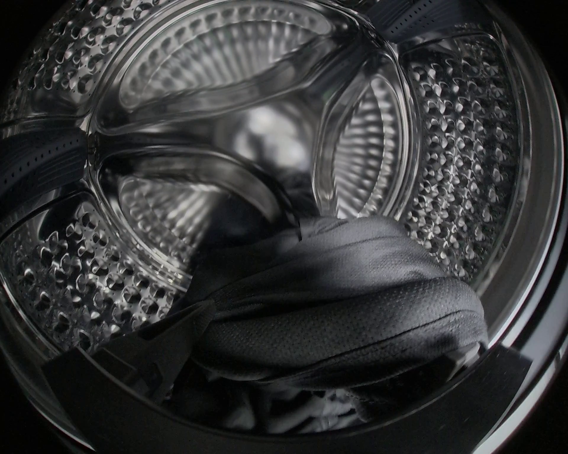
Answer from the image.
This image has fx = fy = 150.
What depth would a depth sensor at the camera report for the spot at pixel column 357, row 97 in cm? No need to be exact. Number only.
15
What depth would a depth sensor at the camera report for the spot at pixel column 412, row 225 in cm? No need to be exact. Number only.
23
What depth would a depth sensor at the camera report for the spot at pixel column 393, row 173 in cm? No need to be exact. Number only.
23
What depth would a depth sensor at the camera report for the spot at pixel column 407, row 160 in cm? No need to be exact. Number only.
22
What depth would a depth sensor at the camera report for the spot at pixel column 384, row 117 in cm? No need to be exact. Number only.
19
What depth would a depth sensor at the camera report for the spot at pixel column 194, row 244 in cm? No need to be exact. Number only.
20
